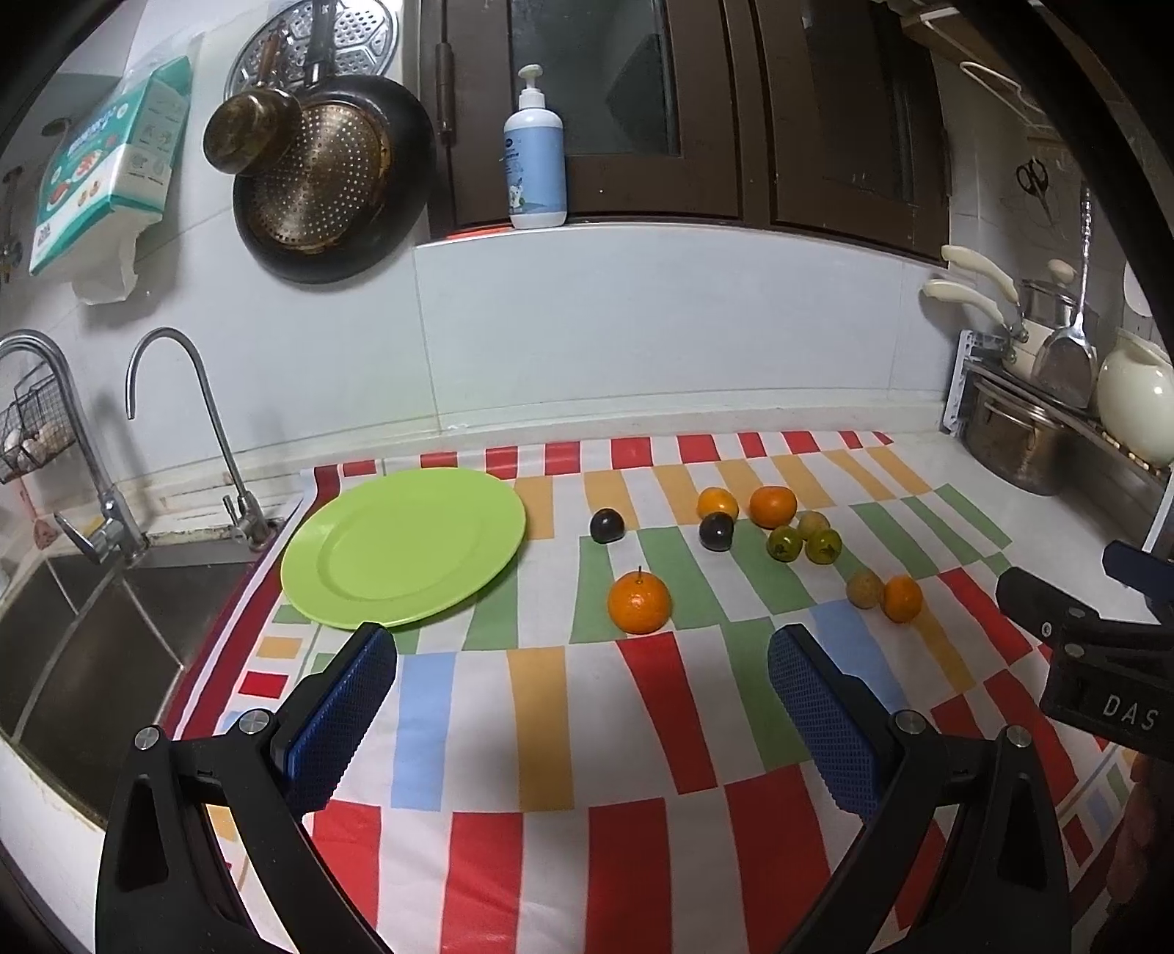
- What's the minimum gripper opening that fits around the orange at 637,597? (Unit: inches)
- about 1.5 in
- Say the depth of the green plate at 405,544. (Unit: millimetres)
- about 366 mm
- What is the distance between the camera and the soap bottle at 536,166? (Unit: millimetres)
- about 350 mm
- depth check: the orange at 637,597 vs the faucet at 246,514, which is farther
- the faucet
